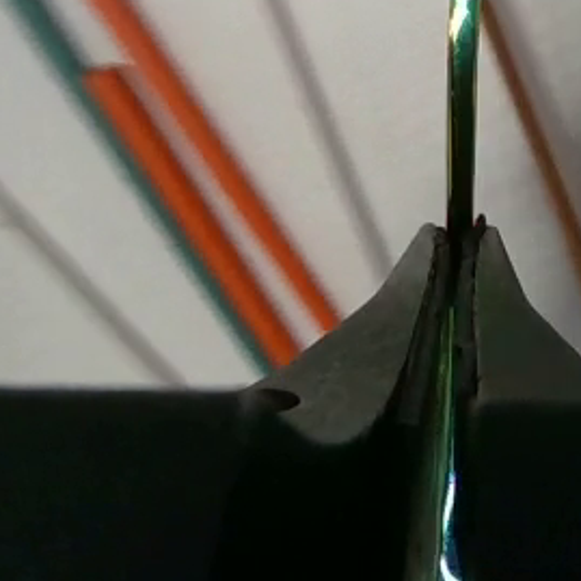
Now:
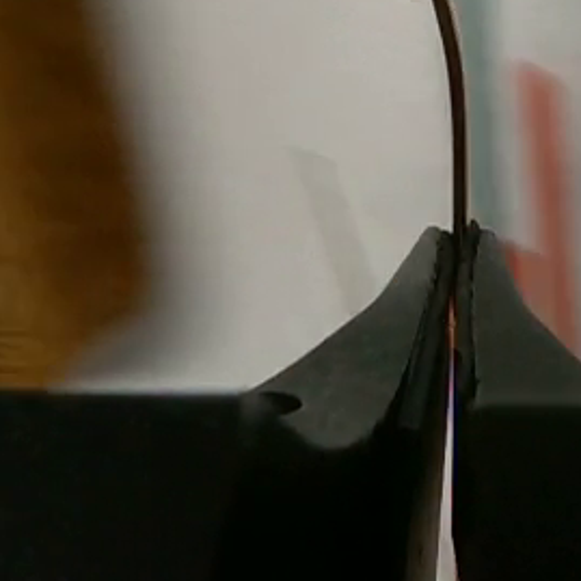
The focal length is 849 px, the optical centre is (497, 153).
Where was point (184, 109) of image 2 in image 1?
out of view
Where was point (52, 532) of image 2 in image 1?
on the gripper
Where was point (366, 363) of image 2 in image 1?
on the gripper
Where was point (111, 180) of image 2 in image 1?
out of view
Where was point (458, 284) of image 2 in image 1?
on the gripper
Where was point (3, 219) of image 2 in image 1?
out of view
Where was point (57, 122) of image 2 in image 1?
out of view
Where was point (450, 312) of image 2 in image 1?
on the gripper
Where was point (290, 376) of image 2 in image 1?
on the gripper
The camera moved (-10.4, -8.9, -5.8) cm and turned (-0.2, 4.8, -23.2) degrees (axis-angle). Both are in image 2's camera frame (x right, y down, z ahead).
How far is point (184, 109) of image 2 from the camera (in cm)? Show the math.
In image 1: out of view, so can't triangulate
Depth by eye ≈ 25.7 cm
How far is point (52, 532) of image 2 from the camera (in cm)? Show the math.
In image 1: it moves with the camera, so can't triangulate
Depth by eye ≈ 3.0 cm
